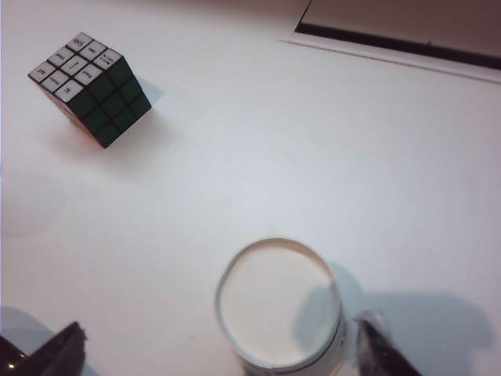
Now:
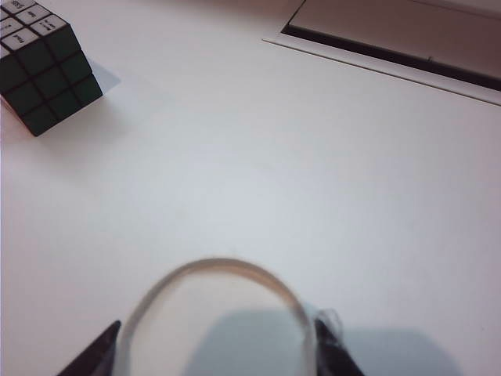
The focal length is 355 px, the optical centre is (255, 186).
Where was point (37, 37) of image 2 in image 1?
[101, 71]
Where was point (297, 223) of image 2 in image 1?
[321, 201]
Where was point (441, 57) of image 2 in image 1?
[439, 40]
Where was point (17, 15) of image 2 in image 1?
[81, 52]
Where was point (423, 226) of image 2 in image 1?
[424, 195]
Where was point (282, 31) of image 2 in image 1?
[295, 30]
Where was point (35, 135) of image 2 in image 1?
[104, 147]
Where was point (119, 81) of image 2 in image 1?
[163, 92]
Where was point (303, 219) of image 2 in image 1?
[325, 197]
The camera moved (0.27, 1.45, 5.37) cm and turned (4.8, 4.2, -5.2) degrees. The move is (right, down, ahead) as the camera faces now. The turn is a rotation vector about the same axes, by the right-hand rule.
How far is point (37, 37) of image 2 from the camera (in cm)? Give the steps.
Match in image 1: (101, 71)
Lens distortion: small
Without the rotation = (101, 71) rotated by (-4.8, -4.2, 5.2) degrees = (83, 85)
Parallax in y = 85 - 37 = 48 px
Pixels from centre = 85 - 186 = -101 px
Depth = (focal length · move down - pixels from centre · move ahead) / parallax = (355 · 1.45 - (-101) · 5.37) / 48 = (514.75 - (-542.37)) / 48 = 1057.12 / 48 = 22.0 cm
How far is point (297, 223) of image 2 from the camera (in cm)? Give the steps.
Match in image 1: (321, 201)
Lens distortion: small
Without the rotation = (321, 201) rotated by (-4.8, -4.2, 5.2) degrees = (292, 235)
Parallax in y = 235 - 223 = 12 px
Pixels from centre = 235 - 186 = 49 px
Depth = (focal length · move down - pixels from centre · move ahead) / parallax = (355 · 1.45 - 49 · 5.37) / 12 = (514.75 - 263.13) / 12 = 251.62 / 12 = 21.0 cm
